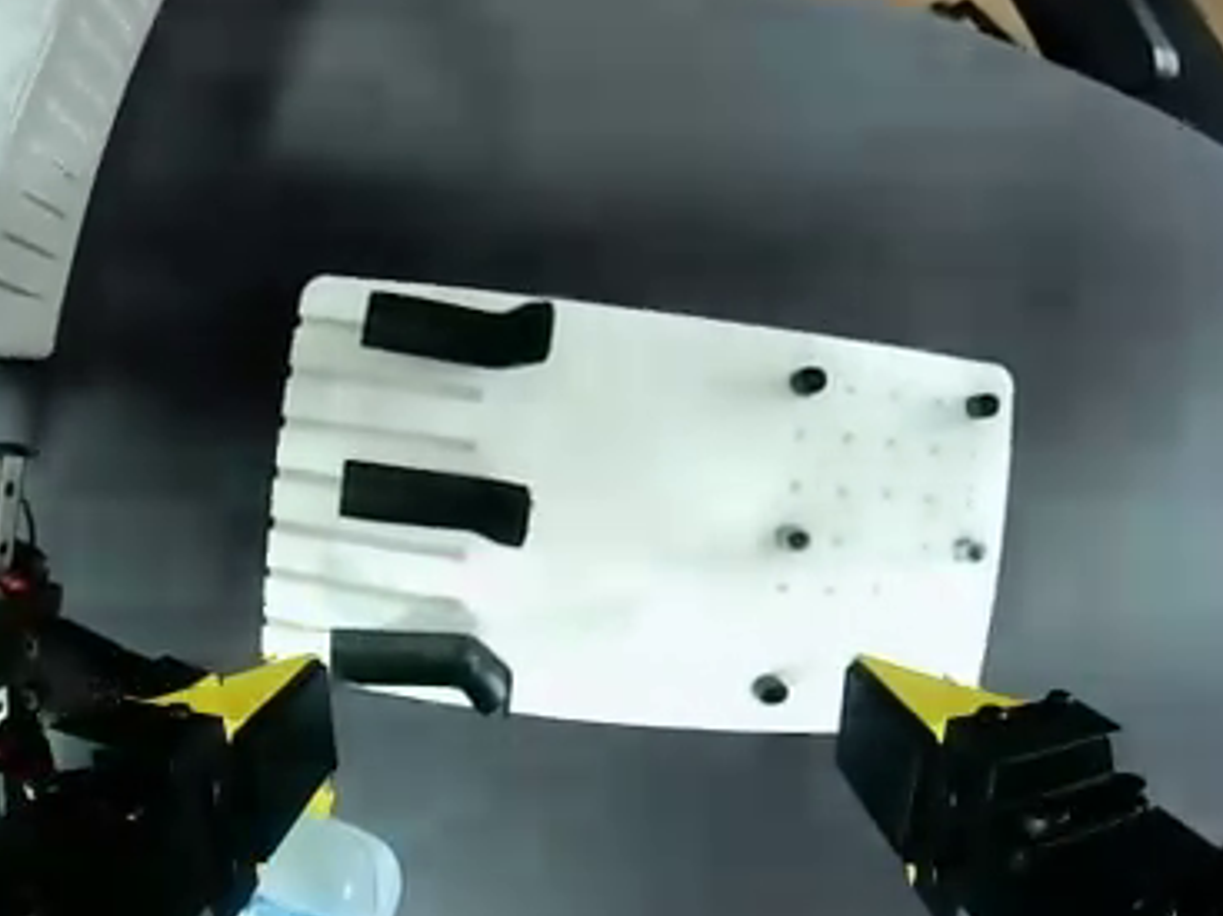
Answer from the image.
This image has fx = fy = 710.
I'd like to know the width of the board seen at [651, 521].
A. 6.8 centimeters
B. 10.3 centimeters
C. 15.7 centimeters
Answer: C.
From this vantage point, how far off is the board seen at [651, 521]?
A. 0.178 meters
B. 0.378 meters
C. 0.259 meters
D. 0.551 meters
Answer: C.
